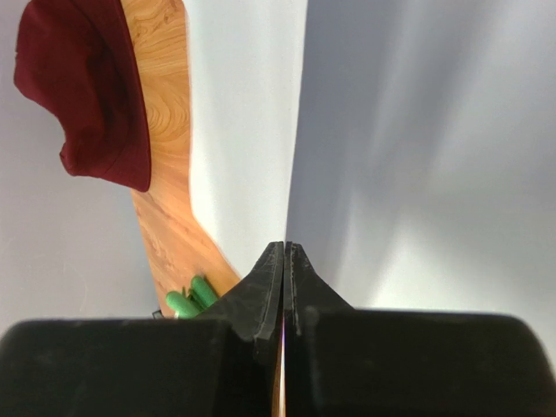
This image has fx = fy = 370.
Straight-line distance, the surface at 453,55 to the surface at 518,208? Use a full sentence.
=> From the surface at 453,55 to the surface at 518,208 it is 5.3 cm.
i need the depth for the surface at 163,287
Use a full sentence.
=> Looking through the camera, the surface at 163,287 is about 60.4 cm away.
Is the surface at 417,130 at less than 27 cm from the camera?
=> yes
